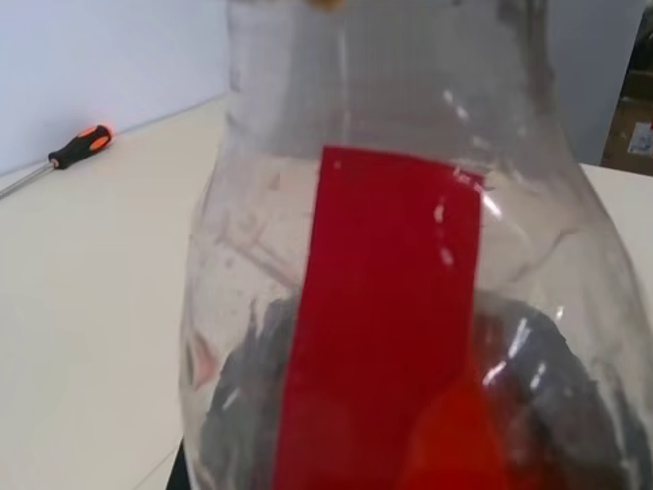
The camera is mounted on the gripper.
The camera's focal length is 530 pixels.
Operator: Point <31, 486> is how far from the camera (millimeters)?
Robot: Around 240 mm.
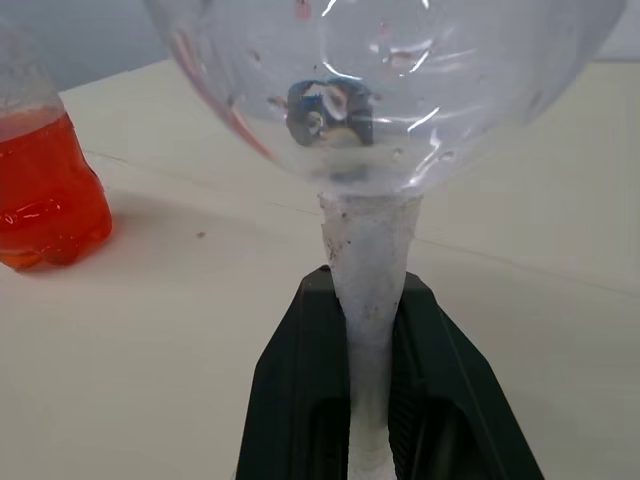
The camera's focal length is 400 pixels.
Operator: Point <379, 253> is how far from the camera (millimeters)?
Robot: Around 68 mm.
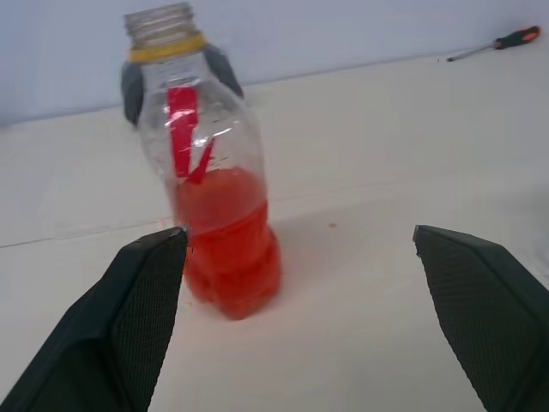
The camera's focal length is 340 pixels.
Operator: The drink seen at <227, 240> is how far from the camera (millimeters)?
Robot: Around 163 mm.
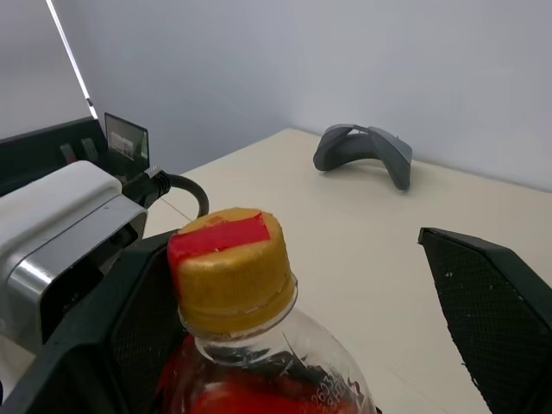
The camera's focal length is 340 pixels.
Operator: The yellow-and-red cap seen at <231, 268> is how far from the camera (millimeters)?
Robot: Around 70 mm.
